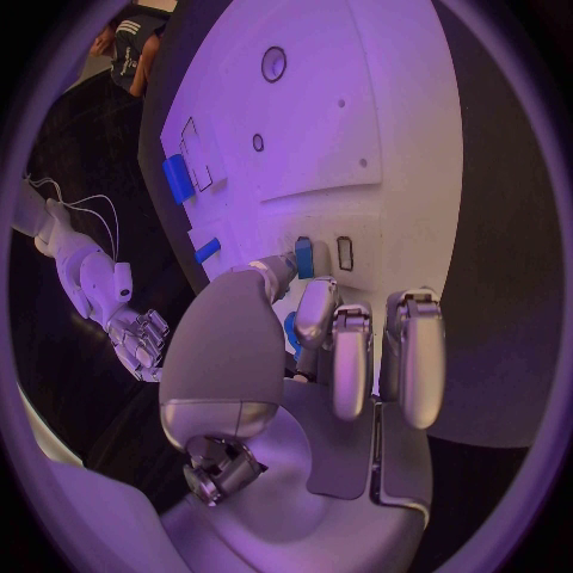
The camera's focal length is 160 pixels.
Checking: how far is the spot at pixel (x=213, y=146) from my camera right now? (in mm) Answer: 142
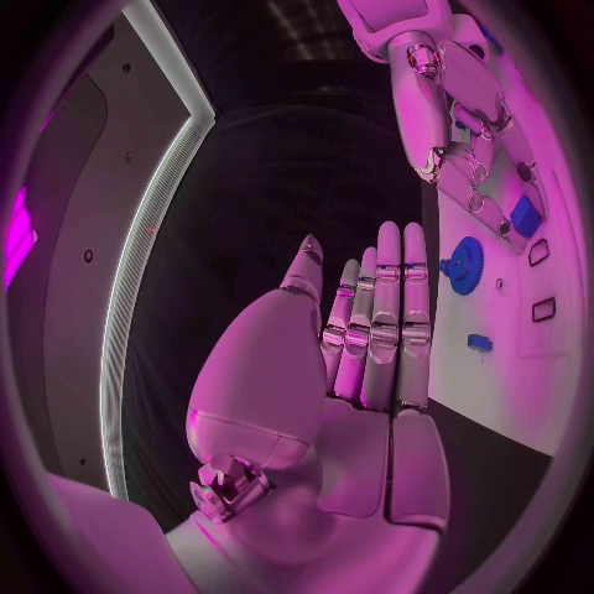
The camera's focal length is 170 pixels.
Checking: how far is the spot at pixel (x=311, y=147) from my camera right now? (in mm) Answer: 719
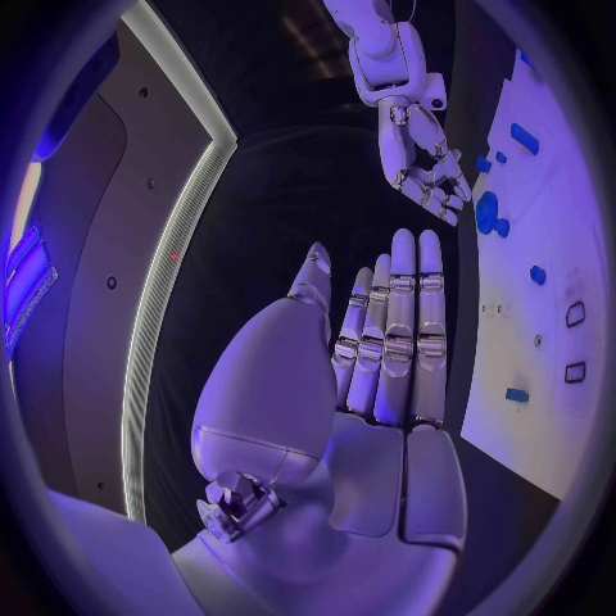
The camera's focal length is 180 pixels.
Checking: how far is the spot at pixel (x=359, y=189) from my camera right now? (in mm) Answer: 689
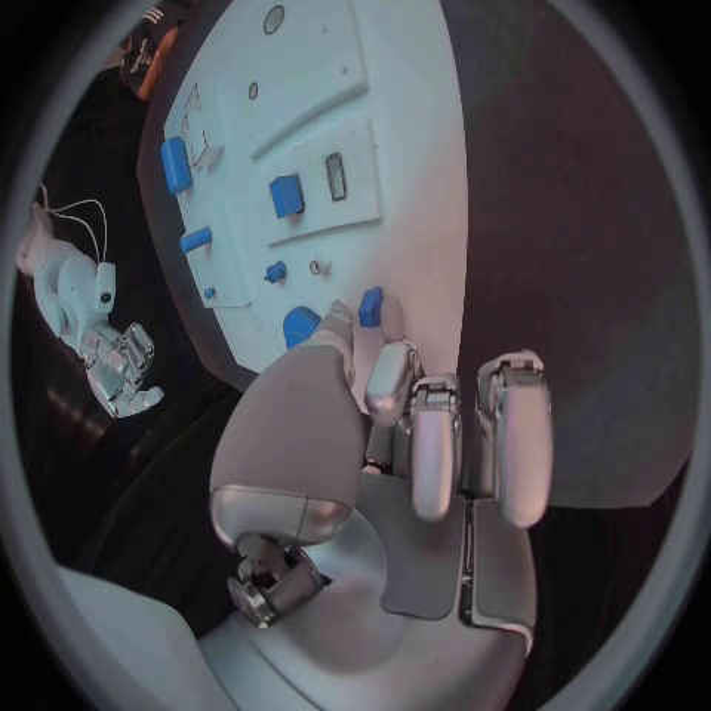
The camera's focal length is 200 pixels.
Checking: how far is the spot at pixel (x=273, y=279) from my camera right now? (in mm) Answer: 175
